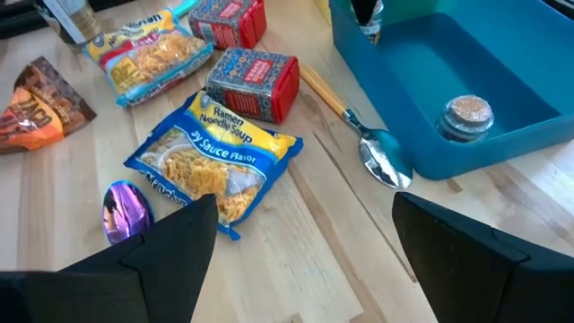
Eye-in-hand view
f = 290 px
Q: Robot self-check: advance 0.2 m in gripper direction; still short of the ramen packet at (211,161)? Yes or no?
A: No
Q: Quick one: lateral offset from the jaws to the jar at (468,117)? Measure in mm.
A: Right 132 mm
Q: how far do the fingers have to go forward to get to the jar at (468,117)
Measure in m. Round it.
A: 0.13 m
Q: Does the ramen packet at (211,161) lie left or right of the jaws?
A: Left
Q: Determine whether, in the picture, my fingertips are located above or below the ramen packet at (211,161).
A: Below
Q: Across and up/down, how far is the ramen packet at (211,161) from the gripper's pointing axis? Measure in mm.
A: Left 77 mm, down 37 mm
